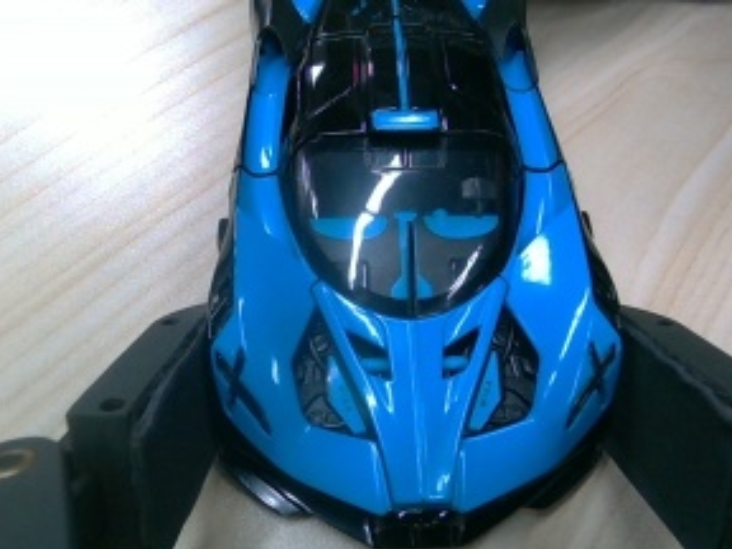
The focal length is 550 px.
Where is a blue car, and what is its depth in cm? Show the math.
Position in the image: (415, 303)
Opposite edges: (217, 274), (608, 274)
Size in pixels = 608 − 217 = 391 px
Real size ≈ 6.0 cm
Distance from the camera = focal length × real size ÷ size in pixels = 550 × 6.0 ÷ 391 = 8.4 cm
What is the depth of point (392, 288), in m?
0.081
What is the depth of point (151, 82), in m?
0.153
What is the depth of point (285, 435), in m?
0.076
